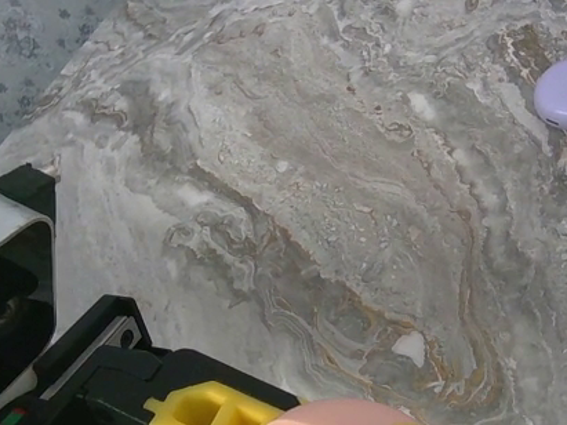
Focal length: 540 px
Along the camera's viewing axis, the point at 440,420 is 281 millimeters out.
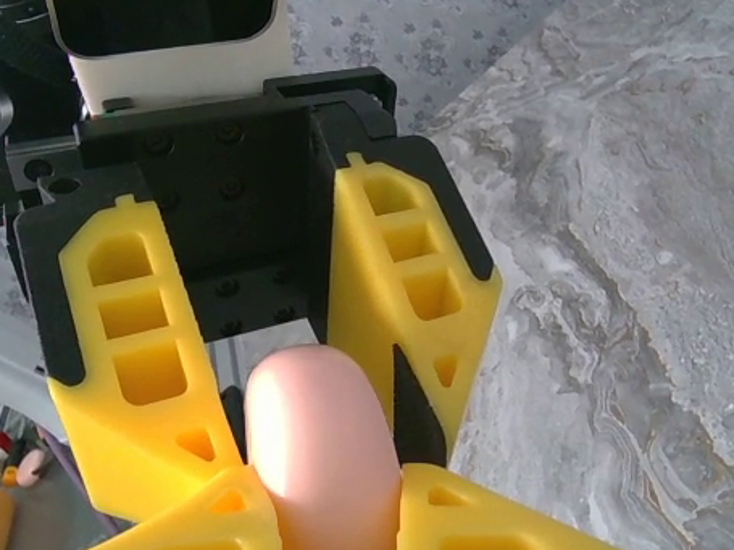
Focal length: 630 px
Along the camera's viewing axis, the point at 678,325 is 402 millimeters out.
